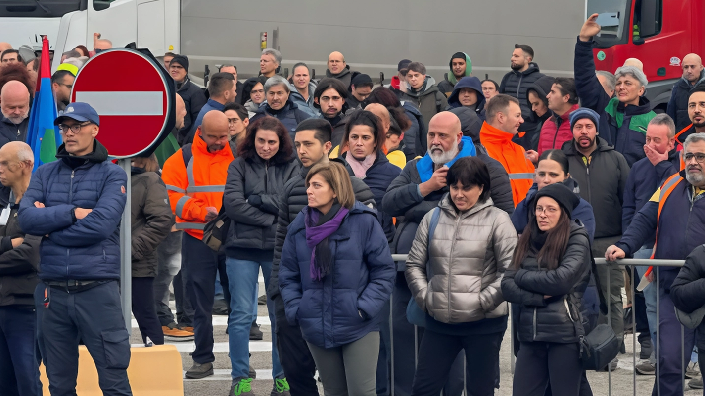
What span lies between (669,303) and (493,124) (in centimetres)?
330

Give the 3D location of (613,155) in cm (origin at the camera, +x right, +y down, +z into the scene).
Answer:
(223, -36, 1851)

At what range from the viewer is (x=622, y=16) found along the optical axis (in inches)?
1573

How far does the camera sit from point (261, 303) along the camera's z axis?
2376 cm

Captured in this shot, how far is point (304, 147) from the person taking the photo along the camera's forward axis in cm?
1416

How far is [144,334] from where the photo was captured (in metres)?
18.4

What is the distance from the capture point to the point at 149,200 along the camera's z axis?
1790 cm

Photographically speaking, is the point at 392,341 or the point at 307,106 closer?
the point at 392,341

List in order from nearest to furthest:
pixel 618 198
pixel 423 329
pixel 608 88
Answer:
pixel 423 329
pixel 618 198
pixel 608 88

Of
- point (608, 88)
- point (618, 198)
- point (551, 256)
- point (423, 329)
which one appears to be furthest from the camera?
point (608, 88)

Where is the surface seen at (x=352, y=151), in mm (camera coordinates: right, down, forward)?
(4, -338, 15532)

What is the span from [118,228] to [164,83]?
3.26 ft

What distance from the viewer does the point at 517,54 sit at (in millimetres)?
28180

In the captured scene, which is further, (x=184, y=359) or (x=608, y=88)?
(x=608, y=88)

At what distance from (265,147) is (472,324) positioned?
10.3 ft

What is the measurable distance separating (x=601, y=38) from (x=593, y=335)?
27539mm

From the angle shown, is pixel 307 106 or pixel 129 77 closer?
pixel 129 77

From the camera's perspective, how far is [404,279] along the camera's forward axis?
1517cm

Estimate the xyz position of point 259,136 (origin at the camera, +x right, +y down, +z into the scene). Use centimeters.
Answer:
(-69, -46, 1604)

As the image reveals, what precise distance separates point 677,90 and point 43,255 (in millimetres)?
13979

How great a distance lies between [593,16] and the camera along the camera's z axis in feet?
62.3

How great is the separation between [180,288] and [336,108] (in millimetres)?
2804

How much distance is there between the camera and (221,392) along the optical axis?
1684 cm
